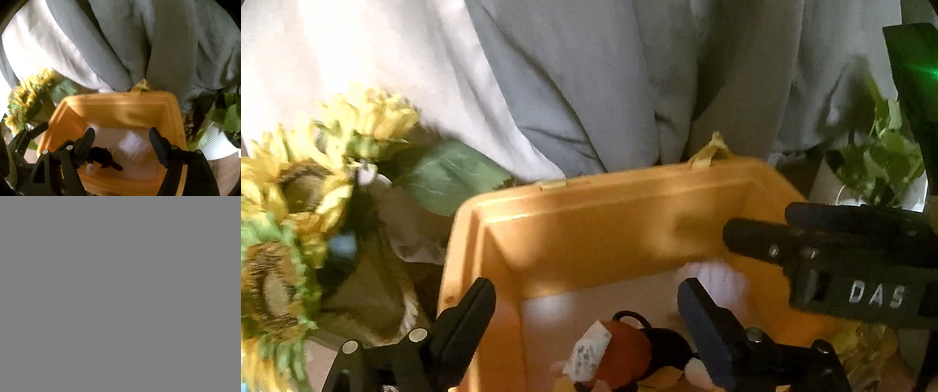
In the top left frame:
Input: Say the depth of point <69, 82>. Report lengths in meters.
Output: I'd estimate 0.261 m.
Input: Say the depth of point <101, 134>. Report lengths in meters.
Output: I'd estimate 0.290 m.
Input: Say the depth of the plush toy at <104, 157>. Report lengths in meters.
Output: I'd estimate 0.184 m.
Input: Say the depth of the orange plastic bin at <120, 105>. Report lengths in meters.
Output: I'd estimate 0.212 m.
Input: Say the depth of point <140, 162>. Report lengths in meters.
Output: I'd estimate 0.205 m.
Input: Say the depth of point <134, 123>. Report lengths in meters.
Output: I'd estimate 0.253 m.
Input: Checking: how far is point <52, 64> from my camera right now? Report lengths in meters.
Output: Roughly 0.217 m from the viewpoint.
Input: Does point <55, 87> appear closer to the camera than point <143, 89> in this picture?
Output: no
